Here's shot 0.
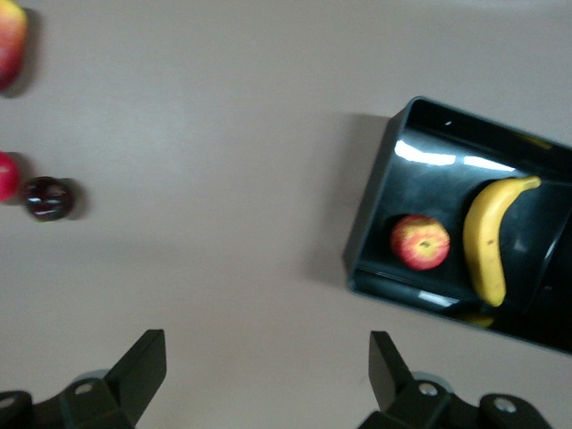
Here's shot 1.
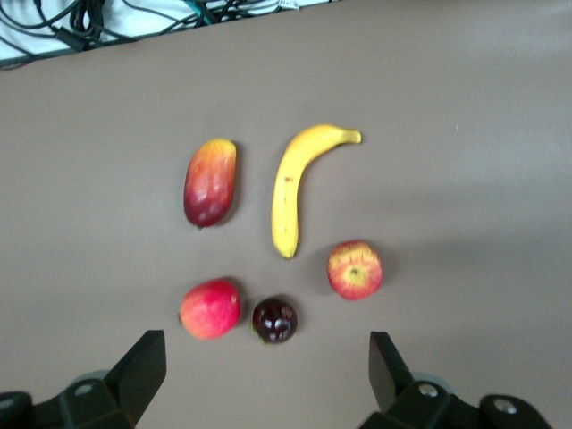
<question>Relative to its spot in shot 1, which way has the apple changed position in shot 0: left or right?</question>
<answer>right</answer>
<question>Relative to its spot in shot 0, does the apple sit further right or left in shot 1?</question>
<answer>left</answer>
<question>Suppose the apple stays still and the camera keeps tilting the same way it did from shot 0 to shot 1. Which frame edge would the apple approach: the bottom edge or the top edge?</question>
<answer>the bottom edge</answer>
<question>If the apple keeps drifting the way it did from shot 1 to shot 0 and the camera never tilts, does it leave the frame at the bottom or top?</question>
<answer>top</answer>
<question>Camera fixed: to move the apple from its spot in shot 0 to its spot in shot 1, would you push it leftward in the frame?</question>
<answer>yes</answer>
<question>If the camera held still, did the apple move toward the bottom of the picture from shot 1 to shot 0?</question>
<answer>no</answer>
